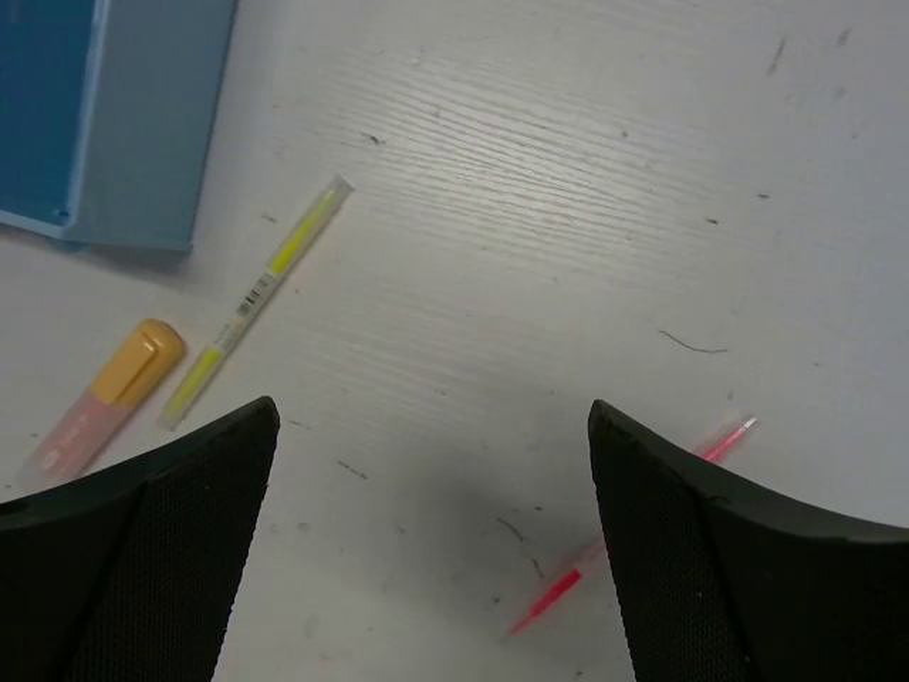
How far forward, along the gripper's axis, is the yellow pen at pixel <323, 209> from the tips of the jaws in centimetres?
13.0 cm.

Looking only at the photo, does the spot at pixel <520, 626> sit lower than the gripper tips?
Yes.

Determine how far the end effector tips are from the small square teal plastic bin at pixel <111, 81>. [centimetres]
17.1 cm.

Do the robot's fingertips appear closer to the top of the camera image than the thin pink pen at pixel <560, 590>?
Yes.

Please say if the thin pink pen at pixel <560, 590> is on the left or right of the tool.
Right.

